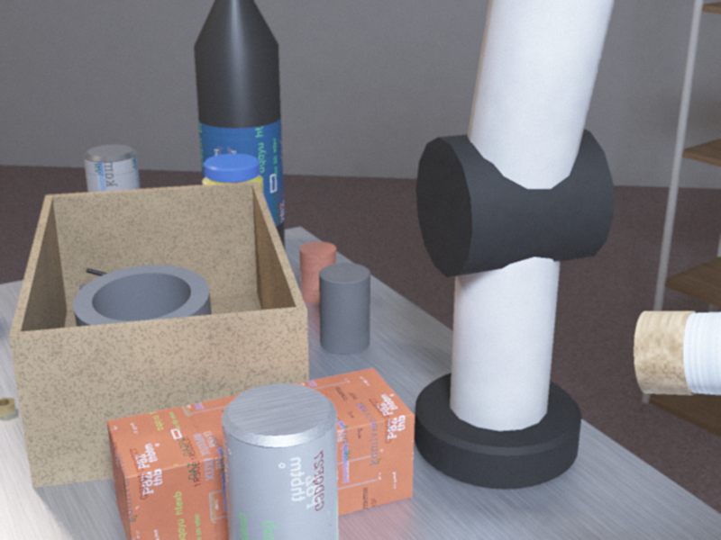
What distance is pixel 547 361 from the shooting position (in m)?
0.69

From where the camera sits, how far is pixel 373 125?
12.342 ft

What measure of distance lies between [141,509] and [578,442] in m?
0.32

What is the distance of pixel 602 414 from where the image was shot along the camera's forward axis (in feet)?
7.25

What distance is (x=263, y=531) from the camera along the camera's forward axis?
552 millimetres

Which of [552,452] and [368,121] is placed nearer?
[552,452]

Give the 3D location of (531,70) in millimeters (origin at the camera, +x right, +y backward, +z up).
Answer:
(101, -573, 118)

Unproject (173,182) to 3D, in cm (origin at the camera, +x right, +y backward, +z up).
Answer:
(-72.7, -378.3, 34.2)

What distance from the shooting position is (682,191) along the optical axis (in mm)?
3684

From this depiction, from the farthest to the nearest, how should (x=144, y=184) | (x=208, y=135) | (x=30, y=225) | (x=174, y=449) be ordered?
1. (x=144, y=184)
2. (x=30, y=225)
3. (x=208, y=135)
4. (x=174, y=449)

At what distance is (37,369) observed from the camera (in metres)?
0.66

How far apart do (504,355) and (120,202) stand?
0.43m

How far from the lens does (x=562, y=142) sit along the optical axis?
604mm

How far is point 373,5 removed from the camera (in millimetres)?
3585

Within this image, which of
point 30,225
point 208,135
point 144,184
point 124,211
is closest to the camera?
point 124,211

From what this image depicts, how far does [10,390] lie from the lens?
0.82m

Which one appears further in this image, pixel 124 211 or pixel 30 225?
pixel 30 225

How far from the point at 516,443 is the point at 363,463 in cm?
11.1

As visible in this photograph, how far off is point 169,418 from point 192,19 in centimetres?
324.4

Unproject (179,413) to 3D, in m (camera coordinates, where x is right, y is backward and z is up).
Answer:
(-0.122, -0.654, -0.097)

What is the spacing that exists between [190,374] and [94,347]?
69 millimetres

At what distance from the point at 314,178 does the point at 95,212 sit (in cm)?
291.9

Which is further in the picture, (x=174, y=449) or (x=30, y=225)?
(x=30, y=225)
